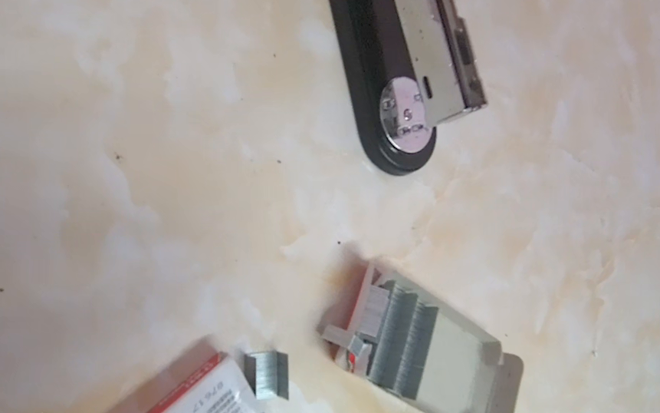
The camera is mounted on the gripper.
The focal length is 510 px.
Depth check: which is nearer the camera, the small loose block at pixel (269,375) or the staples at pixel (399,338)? The small loose block, by the look of it.
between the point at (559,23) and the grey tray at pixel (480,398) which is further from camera The more distant is the point at (559,23).
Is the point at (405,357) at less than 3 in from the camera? nope
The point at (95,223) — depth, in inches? It's about 5.7 in away.
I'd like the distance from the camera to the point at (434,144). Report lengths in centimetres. Maybe 21.9 cm.
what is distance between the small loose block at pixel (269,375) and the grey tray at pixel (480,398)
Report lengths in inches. It's about 4.3 in.
